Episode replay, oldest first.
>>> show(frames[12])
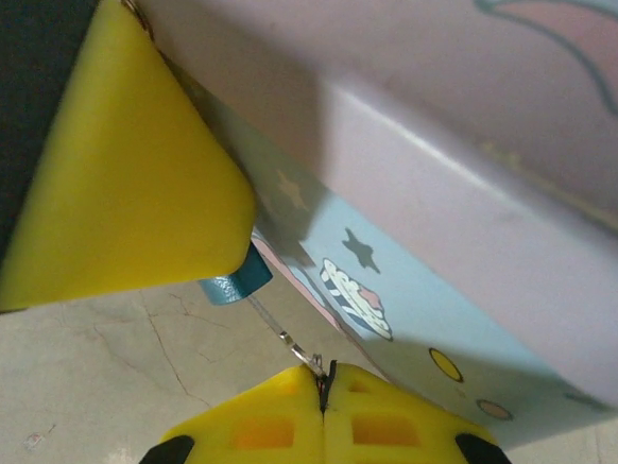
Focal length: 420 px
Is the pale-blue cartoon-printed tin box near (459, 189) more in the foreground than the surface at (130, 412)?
yes
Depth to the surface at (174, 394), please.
roughly 13cm
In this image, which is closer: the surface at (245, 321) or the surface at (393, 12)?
the surface at (393, 12)
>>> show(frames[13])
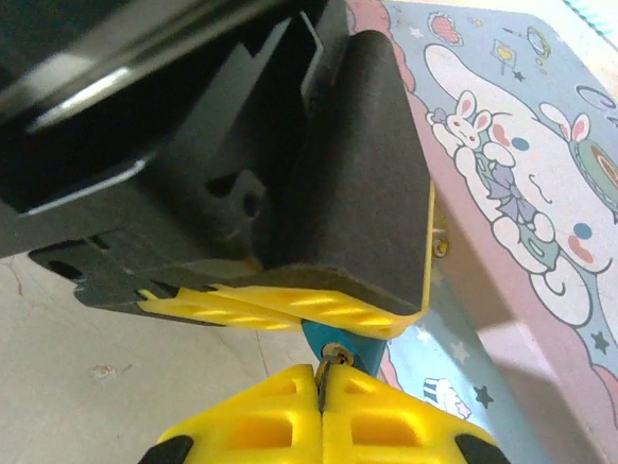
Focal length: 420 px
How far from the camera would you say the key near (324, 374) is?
roughly 9cm
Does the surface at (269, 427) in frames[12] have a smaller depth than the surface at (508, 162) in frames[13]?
yes
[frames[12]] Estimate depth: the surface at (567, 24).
roughly 4cm
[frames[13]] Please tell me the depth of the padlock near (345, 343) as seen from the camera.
roughly 10cm
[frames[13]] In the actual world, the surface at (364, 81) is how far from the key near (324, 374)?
roughly 6cm
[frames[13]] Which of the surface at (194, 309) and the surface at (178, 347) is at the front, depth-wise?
the surface at (194, 309)
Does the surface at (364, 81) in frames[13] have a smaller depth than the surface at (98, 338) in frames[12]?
yes
